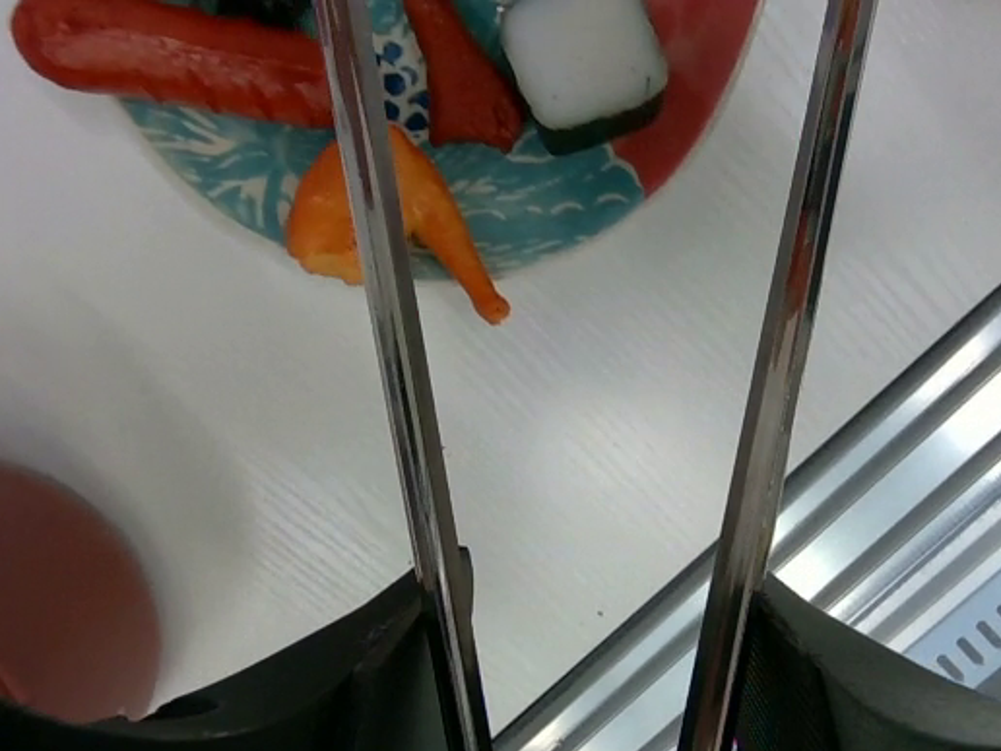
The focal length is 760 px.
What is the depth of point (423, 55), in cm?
23.4
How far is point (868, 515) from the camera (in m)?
0.311
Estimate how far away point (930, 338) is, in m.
0.292
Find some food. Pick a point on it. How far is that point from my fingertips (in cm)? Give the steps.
Where the fingertips would meet: pixel (589, 564), depth ~ 14.9 cm
Food: pixel (588, 66), depth ~ 21.8 cm
Ahead = object depth - fingertip depth = 21.8 - 14.9 = 6.9 cm
Right of the fingertips ~ 0.0 cm
Down from the fingertips ~ -13.5 cm
Straight-line distance = sqrt(ahead**2 + right**2 + down**2) = sqrt(6.9**2 + 0.0**2 + (-13.5)**2) = 15.2 cm
